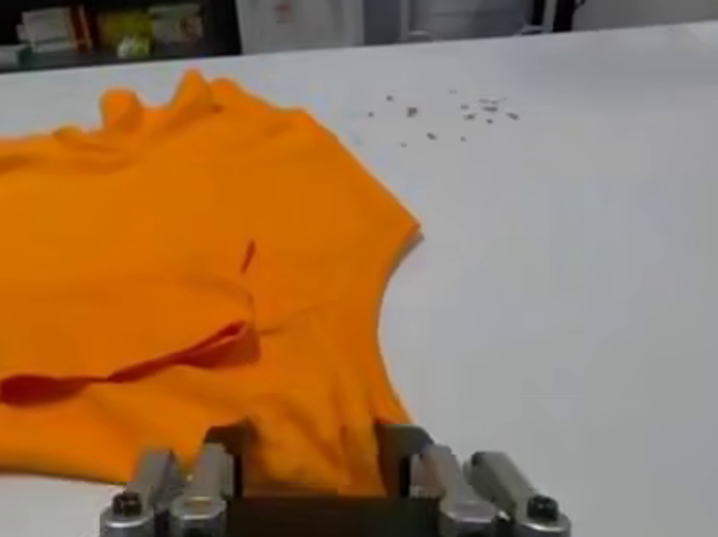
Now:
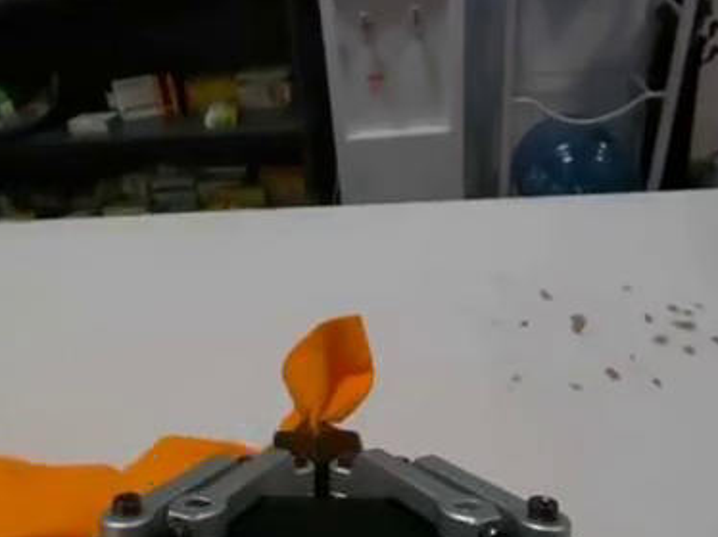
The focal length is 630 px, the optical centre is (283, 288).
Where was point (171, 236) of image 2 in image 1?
[81, 82]
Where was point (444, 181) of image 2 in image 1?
hidden
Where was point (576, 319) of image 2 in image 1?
[411, 109]
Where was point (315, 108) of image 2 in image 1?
[226, 41]
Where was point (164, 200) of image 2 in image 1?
hidden
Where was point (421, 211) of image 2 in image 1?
[300, 57]
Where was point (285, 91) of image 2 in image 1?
[197, 25]
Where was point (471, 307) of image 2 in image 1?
[332, 108]
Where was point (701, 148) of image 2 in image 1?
hidden
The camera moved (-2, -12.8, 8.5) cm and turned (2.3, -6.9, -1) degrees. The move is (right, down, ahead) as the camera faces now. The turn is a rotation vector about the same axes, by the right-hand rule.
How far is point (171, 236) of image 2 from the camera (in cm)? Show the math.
Same point in image 1: (81, 82)
Lens distortion: small
With the camera's turn undone = (81, 82) rotated by (-2.3, 6.9, 1) degrees = (167, 113)
Parallax in y = 113 - 236 = -123 px
Pixels from centre = 113 - 288 = -175 px
Depth = (focal length · move down - pixels from centre · move ahead) / parallax = (630 · (-12.8) - (-175) · 8.5) / (-123) = (-8064 - (-1487.5)) / (-123) = -6576.5 / (-123) = 53.5 cm
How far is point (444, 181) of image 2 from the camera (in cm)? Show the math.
Same point in image 1: hidden, so can't triangulate
Depth ≈ 150.9 cm
